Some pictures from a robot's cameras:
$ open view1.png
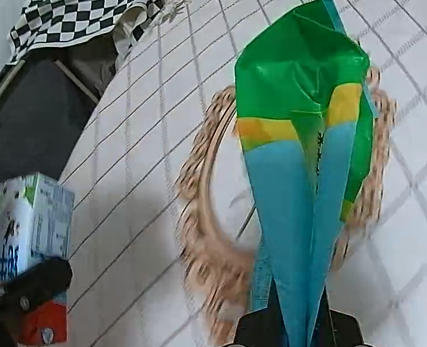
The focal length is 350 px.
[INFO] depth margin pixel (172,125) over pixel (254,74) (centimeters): 35.1
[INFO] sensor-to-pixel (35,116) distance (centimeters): 100.0
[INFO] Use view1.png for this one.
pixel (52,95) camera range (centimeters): 102.3
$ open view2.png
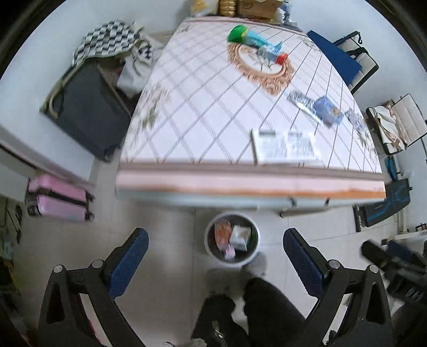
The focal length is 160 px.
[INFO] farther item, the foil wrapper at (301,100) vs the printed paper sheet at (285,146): foil wrapper
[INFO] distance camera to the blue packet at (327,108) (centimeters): 34.7
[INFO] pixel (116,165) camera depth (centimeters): 103.8
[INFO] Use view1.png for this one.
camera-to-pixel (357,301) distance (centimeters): 25.8
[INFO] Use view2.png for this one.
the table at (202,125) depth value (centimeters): 34.0
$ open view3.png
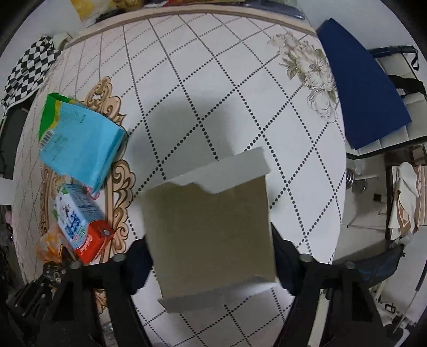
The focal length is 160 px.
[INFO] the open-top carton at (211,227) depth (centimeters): 8.5
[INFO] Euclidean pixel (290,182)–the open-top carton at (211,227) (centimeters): 12.0
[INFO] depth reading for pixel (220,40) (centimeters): 18.5
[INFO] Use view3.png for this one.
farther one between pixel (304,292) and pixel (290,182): pixel (290,182)
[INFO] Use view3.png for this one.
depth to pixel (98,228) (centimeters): 14.6
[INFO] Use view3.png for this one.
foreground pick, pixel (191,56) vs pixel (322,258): pixel (322,258)
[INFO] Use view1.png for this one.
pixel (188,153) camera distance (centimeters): 41.7
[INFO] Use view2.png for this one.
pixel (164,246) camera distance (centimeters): 90.8
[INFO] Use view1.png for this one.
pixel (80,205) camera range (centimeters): 46.3
